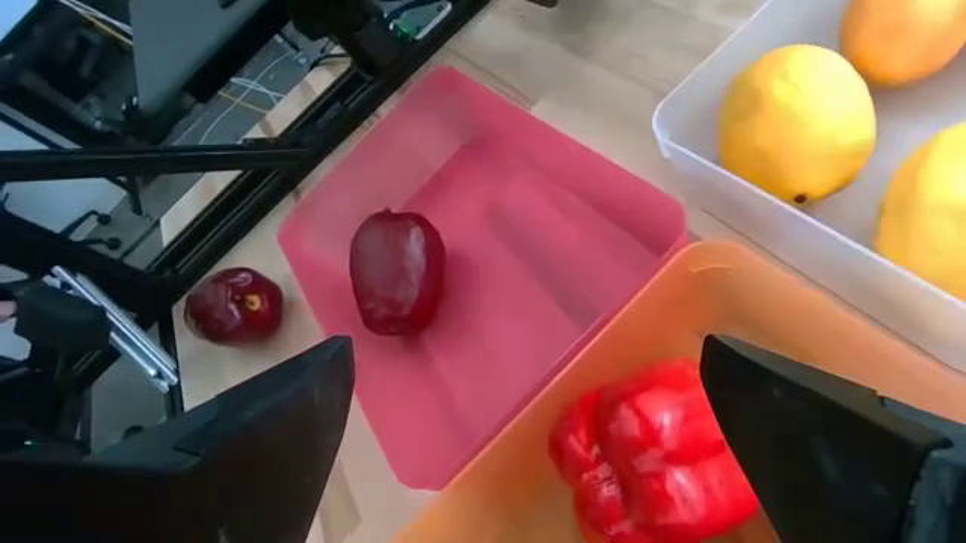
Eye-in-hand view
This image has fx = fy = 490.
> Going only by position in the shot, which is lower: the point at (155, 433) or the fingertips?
In the shot, the point at (155, 433) appears lower than the fingertips.
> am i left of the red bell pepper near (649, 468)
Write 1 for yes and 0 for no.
1
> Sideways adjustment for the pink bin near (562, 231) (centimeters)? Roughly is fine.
My estimate is 4 centimeters right.
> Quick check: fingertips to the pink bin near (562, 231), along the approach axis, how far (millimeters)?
Estimated 227 millimeters.
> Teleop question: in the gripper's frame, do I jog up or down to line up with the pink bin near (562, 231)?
You'd move down.
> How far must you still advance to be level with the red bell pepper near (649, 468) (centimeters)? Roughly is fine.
That'd be 4 centimeters.
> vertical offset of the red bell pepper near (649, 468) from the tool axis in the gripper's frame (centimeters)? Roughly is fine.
The gripper should go 7 centimeters down.
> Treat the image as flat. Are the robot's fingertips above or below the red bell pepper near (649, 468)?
The robot's fingertips appear above the red bell pepper near (649, 468) in the image.
